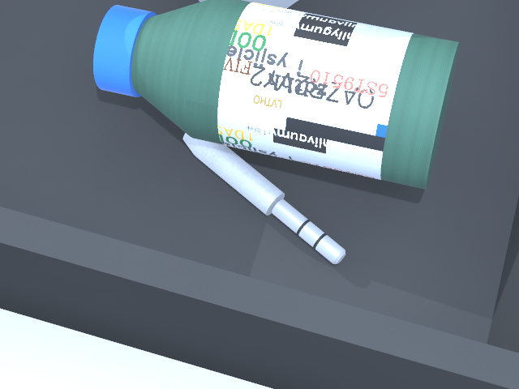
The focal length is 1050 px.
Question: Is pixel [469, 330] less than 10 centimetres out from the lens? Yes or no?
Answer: no

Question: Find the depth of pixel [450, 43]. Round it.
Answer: Somewhere near 33 centimetres.

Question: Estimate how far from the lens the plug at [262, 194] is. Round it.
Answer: Looks like 36 centimetres.

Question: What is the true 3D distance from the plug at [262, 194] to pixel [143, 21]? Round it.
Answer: Estimated: 7 centimetres.

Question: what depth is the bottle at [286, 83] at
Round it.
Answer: Close to 33 centimetres.

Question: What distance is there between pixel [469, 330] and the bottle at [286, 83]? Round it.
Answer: Straight line: 10 centimetres.

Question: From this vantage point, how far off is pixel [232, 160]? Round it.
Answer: Maybe 37 centimetres.

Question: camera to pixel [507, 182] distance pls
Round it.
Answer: 37 centimetres, roughly.

